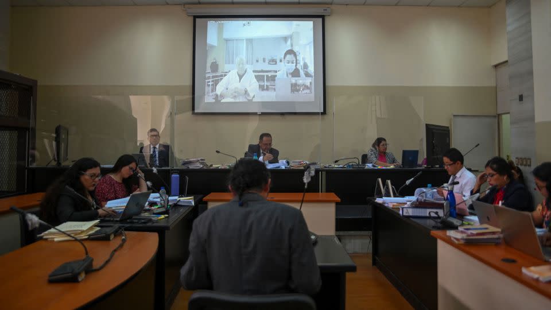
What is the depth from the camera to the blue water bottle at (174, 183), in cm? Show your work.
Opposite edges: (175, 172), (174, 196)
True size across the view ≈ 26.2 cm
Size in pixels = sqrt((175 - 174)^2 + (196 - 172)^2) = 24 px
Focal length ≈ 320 px
Depth = focal length * true size / size in pixels = 320 * 26.2 / 24 = 349.3 cm
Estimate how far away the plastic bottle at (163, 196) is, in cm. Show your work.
Opposite edges: (162, 186), (165, 208)
True size across the view ≈ 19.0 cm
Size in pixels = sqrt((165 - 162)^2 + (208 - 186)^2) = 22 px
Depth = focal length * true size / size in pixels = 320 * 19.0 / 22 = 276.4 cm
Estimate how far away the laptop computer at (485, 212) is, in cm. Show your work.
Opposite edges: (473, 201), (498, 226)
True size across the view ≈ 21.3 cm
Size in pixels = sqrt((498 - 473)^2 + (226 - 201)^2) = 35 px
Depth = focal length * true size / size in pixels = 320 * 21.3 / 35 = 194.7 cm
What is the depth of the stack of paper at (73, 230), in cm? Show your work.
Opposite edges: (41, 233), (100, 228)
True size across the view ≈ 35.2 cm
Size in pixels = sqrt((100 - 41)^2 + (233 - 228)^2) = 59 px
Depth = focal length * true size / size in pixels = 320 * 35.2 / 59 = 190.9 cm
